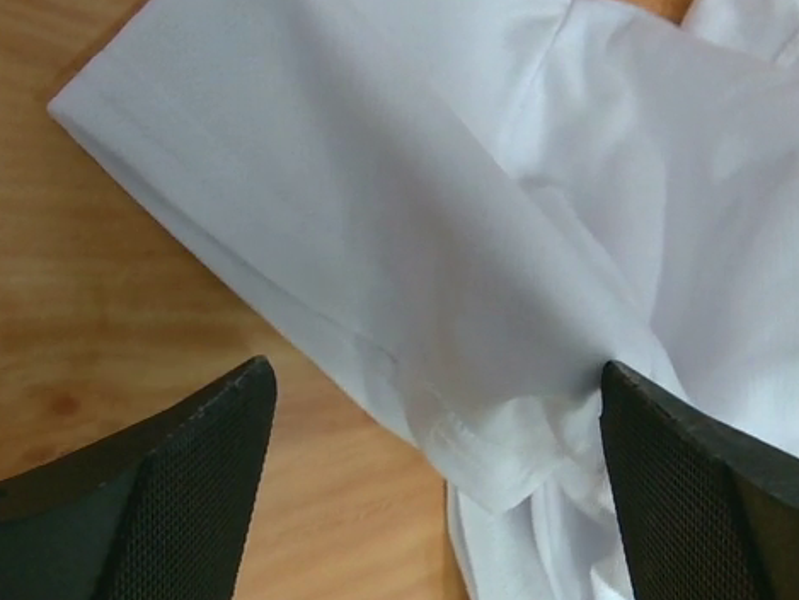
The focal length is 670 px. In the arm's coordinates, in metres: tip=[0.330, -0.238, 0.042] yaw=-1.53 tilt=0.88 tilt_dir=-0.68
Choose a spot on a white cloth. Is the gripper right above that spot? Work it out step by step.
White cloth: at (486, 181)
Spot straight below the gripper: (417, 376)
Gap right in the image ≈ 0.011 m
Gap up in the image ≈ 0.045 m
Image right, in the arm's axes = (cos(yaw), sin(yaw)) = (cos(-1.53), sin(-1.53)) = (0.041, -0.999)
Image up, in the arm's axes = (-sin(yaw), cos(yaw)) = (0.999, 0.041)
Move = gap right * image right + gap up * image up = 0.011 * (0.041, -0.999) + 0.045 * (0.999, 0.041) = (0.045, -0.009) m
Target = tip + move = (0.330, -0.238) + (0.045, -0.009) = (0.375, -0.247) m
Length of the move = sqrt(0.045^2 + (-0.009)^2) = 0.046 m
Lined up (within 0.02 m)? 0.046 >= 0.02, so no
